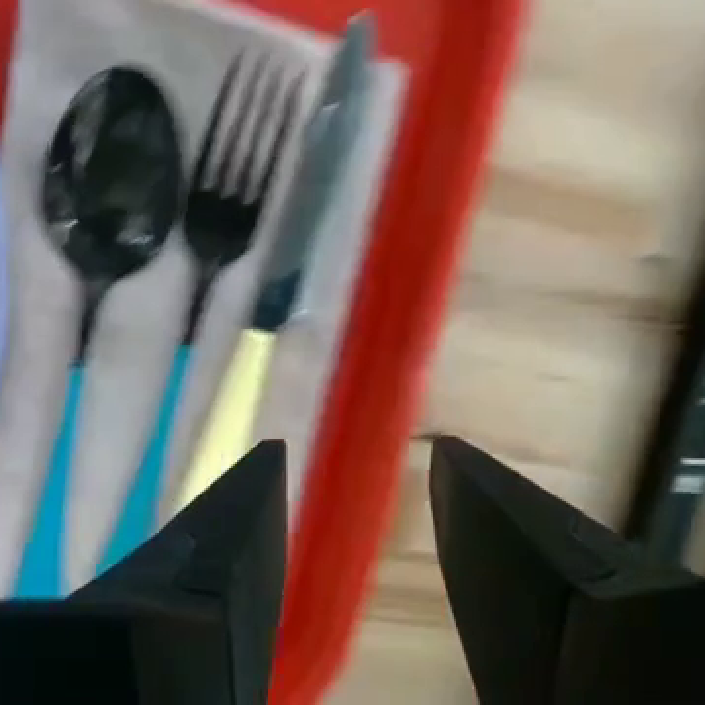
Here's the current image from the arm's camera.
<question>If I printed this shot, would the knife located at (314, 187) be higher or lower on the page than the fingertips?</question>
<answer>higher</answer>
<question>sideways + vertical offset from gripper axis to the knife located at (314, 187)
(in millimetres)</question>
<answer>5 to the left, then 33 up</answer>
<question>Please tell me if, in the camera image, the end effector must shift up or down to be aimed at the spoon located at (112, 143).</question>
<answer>up</answer>
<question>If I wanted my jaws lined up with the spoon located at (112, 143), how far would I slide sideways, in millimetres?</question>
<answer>69 to the left</answer>
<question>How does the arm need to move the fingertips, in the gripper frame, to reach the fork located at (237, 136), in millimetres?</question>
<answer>30 to the left, then 50 up, then 121 forward</answer>
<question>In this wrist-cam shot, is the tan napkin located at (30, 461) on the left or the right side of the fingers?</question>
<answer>left</answer>
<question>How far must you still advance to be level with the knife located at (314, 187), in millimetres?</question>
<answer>124</answer>
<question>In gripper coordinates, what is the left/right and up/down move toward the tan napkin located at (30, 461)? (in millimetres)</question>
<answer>101 to the left, then 53 down</answer>
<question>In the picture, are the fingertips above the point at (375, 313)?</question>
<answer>no</answer>
